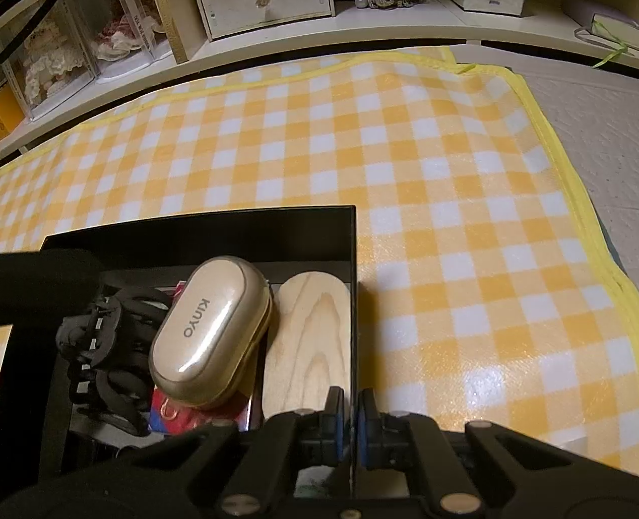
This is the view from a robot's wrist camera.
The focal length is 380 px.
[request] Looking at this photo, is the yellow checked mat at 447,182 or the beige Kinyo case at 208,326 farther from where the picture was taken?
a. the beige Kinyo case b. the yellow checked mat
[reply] b. the yellow checked mat
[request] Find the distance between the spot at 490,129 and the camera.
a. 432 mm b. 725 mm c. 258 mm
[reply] c. 258 mm
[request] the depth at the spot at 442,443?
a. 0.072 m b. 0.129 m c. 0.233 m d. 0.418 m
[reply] a. 0.072 m
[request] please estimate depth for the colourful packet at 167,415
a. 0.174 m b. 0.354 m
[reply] a. 0.174 m
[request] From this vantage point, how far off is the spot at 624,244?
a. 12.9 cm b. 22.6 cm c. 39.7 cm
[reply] b. 22.6 cm
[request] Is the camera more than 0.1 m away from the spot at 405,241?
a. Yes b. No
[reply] a. Yes
